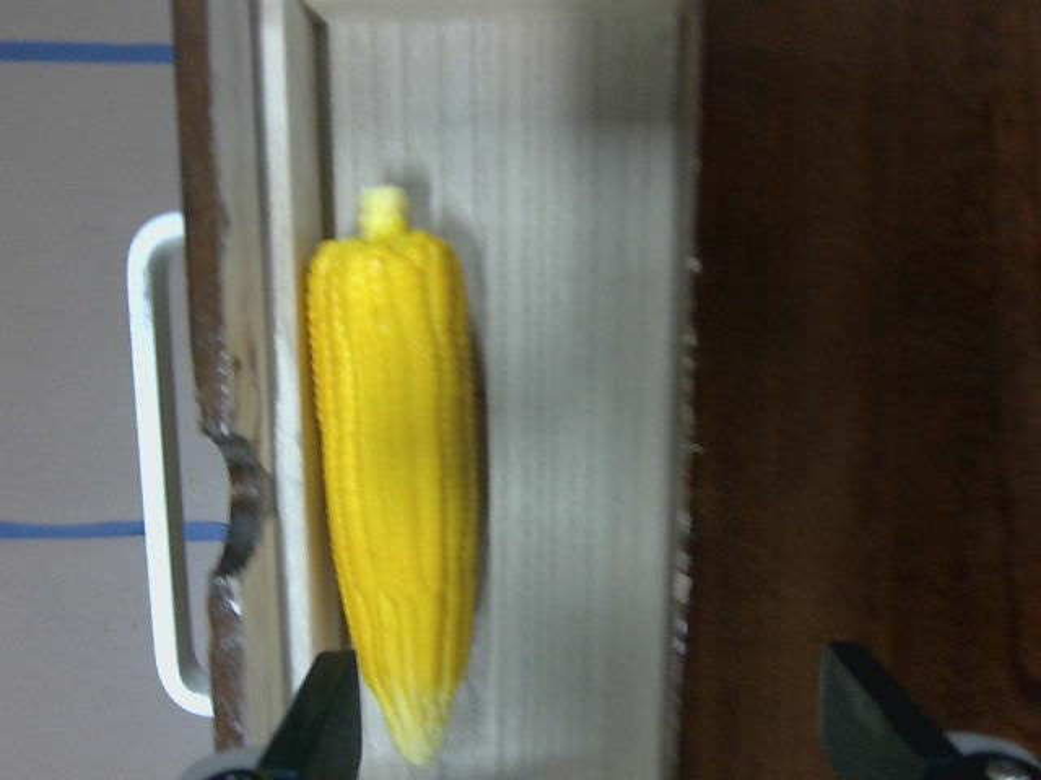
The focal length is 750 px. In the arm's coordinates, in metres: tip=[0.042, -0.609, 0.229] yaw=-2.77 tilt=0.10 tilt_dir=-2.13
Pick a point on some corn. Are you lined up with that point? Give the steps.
Corn: at (387, 317)
Going straight down, the gripper lands at: (536, 530)
Error right in the image ≈ -0.048 m
Error up in the image ≈ 0.078 m
Image right, in the arm's axes = (cos(yaw), sin(yaw)) = (cos(-2.77), sin(-2.77)) = (-0.932, -0.363)
Image up, in the arm's axes = (-sin(yaw), cos(yaw)) = (0.363, -0.932)
Move = error right · image right + error up · image up = -0.048 · (-0.932, -0.363) + 0.078 · (0.363, -0.932) = (0.073, -0.055) m
Goal = tip + move = (0.042, -0.609) + (0.073, -0.055) = (0.115, -0.664) m
Distance to move = √(0.073² + (-0.055)²) = 0.091 m
Lined up (within 0.02 m)? 0.091 ≥ 0.02, so no
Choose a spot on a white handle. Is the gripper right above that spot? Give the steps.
White handle: at (156, 242)
Going straight down, the gripper lands at: (536, 530)
Error right in the image ≈ -0.119 m
Error up in the image ≈ 0.102 m
Image right, in the arm's axes = (cos(yaw), sin(yaw)) = (cos(-2.77), sin(-2.77)) = (-0.932, -0.363)
Image up, in the arm's axes = (-sin(yaw), cos(yaw)) = (0.363, -0.932)
Move = error right · image right + error up · image up = -0.119 · (-0.932, -0.363) + 0.102 · (0.363, -0.932) = (0.148, -0.052) m
Goal = tip + move = (0.042, -0.609) + (0.148, -0.052) = (0.190, -0.661) m
Distance to move = √(0.148² + (-0.052)²) = 0.157 m
Lined up (within 0.02 m)? 0.157 ≥ 0.02, so no
